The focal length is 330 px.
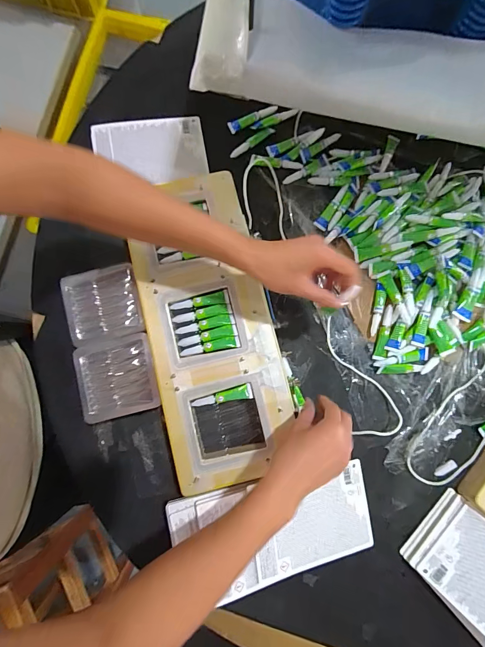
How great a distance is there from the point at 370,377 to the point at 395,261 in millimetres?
174

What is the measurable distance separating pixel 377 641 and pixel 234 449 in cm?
32.1

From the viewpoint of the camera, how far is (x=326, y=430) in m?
0.355

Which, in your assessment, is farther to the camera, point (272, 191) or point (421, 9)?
point (272, 191)

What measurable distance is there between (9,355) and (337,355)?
46.7 cm

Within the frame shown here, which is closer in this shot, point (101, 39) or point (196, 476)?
point (196, 476)

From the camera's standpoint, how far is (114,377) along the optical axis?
452 mm

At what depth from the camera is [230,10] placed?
0.364m

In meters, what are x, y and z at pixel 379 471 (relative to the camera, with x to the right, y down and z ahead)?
(0.195, 0.210, 0.464)

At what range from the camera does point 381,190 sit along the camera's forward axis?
494mm

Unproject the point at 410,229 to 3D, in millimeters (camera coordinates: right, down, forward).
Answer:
(247, -138, 481)

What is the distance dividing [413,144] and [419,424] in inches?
17.53

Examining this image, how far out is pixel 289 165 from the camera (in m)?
0.514

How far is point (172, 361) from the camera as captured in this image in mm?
443

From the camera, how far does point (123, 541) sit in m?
0.446

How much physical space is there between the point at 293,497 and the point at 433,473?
25.3 centimetres

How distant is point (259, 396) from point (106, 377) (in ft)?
0.700

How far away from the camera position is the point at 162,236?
1.157ft

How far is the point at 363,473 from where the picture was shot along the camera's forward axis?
1.527 feet

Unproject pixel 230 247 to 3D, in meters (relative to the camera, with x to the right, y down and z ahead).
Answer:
(-0.013, -0.081, 0.350)

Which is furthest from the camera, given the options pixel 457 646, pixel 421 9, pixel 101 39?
pixel 101 39

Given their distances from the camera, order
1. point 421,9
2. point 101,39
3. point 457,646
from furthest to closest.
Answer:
point 101,39 → point 457,646 → point 421,9
